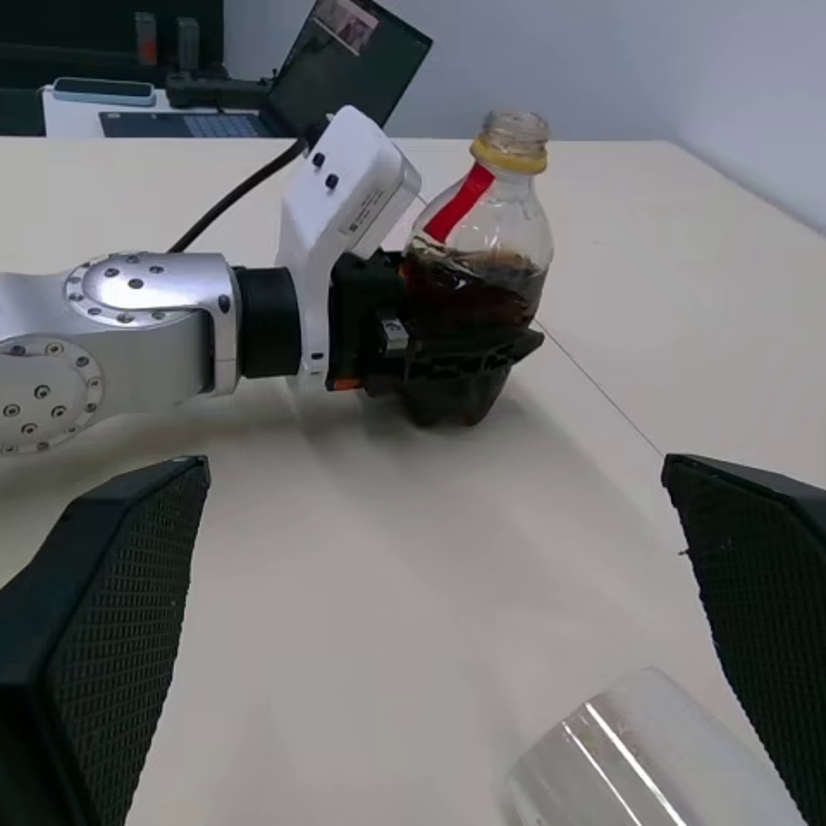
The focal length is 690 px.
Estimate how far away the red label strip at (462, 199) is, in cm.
28.4
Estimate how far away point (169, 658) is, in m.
0.085
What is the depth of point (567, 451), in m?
0.354
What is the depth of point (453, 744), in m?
0.234
